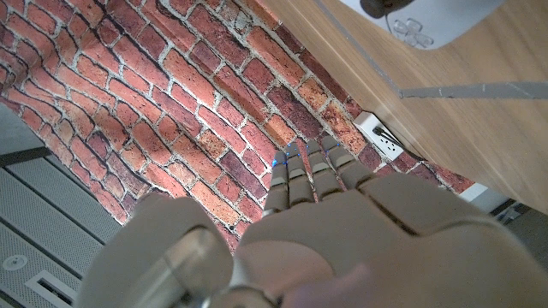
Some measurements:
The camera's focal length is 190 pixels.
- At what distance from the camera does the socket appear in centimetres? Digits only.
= 50.9
